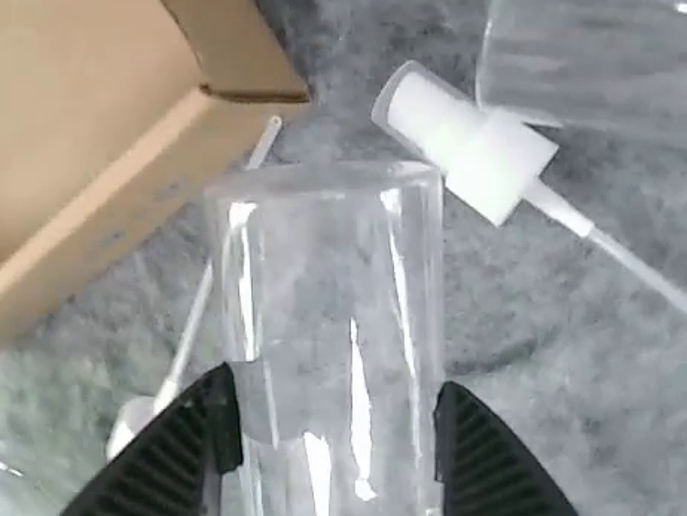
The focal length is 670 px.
Query: Quick one: depth of the spot at 577,85? (in cm) Just the number.
Result: 16.6
Query: What's the length of the vector from the spot at 544,498 to the spot at 339,94? (in cm) Just the number.
Result: 12.3
Query: How far is the spot at 339,94 from me, looking through this camera? (in cm) Just the number.
Result: 18.5
Query: At what distance from the camera does the spot at 553,171 appear? (in cm) Just the number.
Result: 17.1
Query: what is the distance from camera to the spot at 76,461 minus the distance to the spot at 544,498
(in cm) Just the number.
Result: 14.2
Query: depth from camera for the spot at 144,189
(in cm) Just the number.
Result: 16.0
Query: Find the distance between the spot at 122,81 and the camera. (in cm) Just the number.
Result: 20.5
